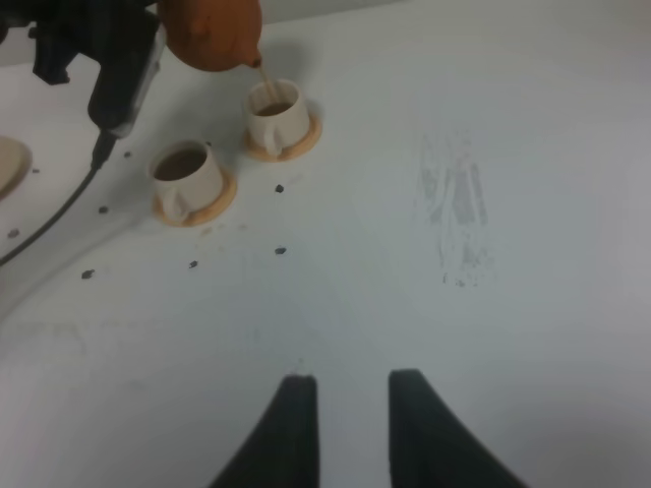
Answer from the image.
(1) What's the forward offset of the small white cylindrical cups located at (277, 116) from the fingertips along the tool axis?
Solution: ~0.430 meters
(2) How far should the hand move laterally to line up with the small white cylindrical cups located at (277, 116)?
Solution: 0.043 meters left
